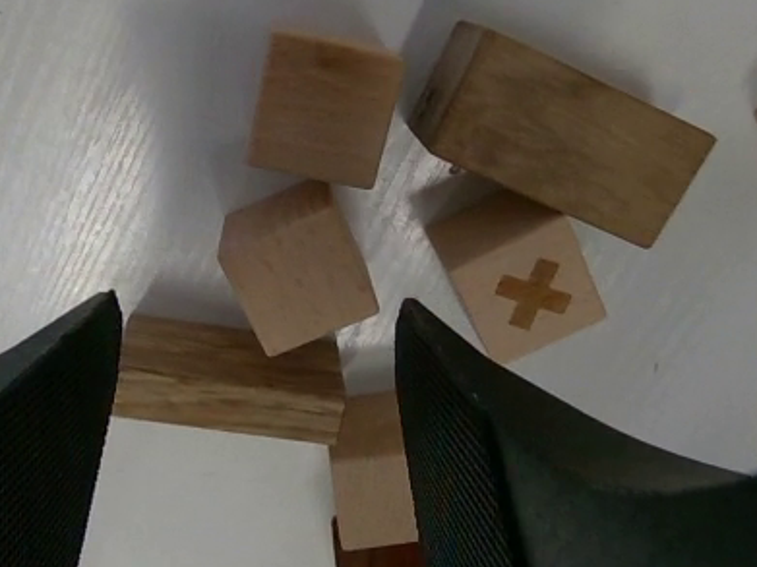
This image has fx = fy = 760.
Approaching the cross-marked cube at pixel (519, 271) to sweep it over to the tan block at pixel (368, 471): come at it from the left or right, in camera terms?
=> Right
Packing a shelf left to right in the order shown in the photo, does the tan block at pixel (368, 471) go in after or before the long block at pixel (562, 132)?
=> Before
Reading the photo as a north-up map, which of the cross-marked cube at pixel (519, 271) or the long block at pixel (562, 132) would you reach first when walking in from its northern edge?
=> The long block
